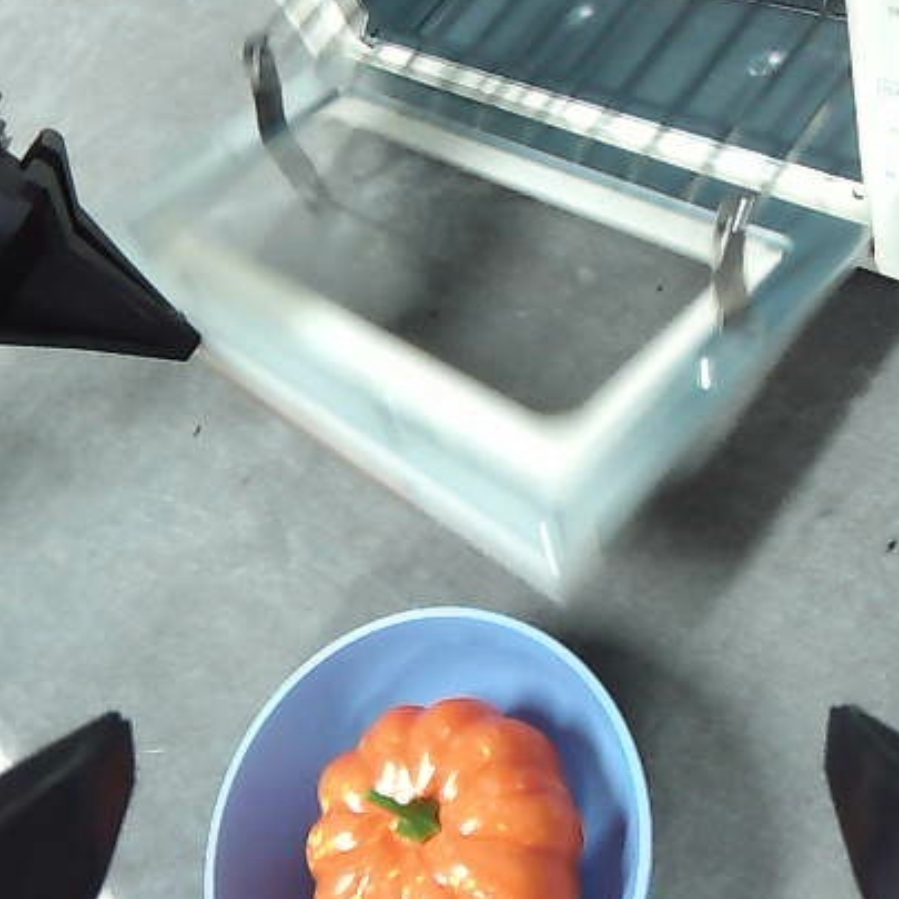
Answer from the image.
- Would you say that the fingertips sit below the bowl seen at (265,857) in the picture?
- No
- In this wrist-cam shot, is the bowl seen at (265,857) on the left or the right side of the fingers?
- Left
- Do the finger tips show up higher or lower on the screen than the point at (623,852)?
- Higher
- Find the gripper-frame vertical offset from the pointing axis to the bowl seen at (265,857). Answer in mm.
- 143 millimetres down
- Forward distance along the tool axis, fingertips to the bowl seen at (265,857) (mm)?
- 145 millimetres
